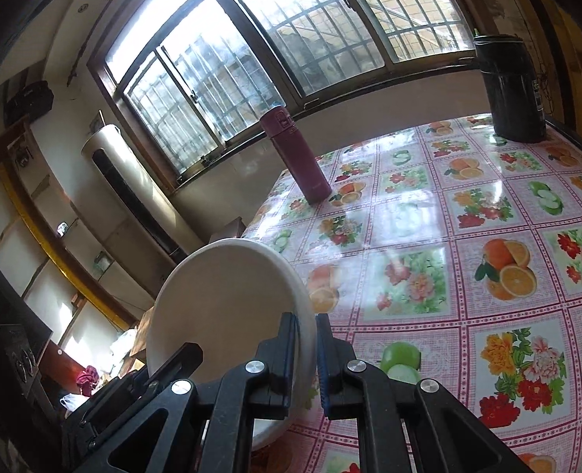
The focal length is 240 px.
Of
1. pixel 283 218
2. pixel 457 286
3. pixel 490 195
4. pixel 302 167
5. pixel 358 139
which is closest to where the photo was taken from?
pixel 457 286

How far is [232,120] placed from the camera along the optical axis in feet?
5.29

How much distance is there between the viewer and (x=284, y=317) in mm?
111

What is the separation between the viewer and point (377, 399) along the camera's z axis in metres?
0.06

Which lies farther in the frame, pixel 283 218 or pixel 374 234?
pixel 283 218

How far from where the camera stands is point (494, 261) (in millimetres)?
205

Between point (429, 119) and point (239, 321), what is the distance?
139.5 cm

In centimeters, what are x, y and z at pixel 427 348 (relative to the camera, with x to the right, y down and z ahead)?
(13.1, 10.6, 18.7)

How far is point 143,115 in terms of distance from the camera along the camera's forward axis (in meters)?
1.72

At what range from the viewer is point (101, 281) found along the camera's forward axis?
4.853 feet

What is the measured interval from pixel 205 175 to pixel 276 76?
36.62 inches

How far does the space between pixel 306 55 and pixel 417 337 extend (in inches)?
64.58

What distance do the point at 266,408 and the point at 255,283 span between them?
0.10 metres

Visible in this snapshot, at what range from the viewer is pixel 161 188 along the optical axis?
195.7 centimetres

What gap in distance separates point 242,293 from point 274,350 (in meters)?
0.09

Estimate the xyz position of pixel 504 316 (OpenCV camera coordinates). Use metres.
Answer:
(0.210, 0.073, 0.157)

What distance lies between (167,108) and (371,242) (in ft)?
6.79

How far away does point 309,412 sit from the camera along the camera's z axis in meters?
0.20

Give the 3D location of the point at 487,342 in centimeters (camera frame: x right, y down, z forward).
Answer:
(18.3, 9.4, 15.2)

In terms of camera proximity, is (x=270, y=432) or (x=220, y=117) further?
(x=220, y=117)

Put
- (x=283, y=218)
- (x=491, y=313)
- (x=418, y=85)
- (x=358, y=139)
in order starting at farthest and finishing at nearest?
1. (x=358, y=139)
2. (x=418, y=85)
3. (x=283, y=218)
4. (x=491, y=313)

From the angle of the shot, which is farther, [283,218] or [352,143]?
[352,143]

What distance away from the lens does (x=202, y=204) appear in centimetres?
198.8
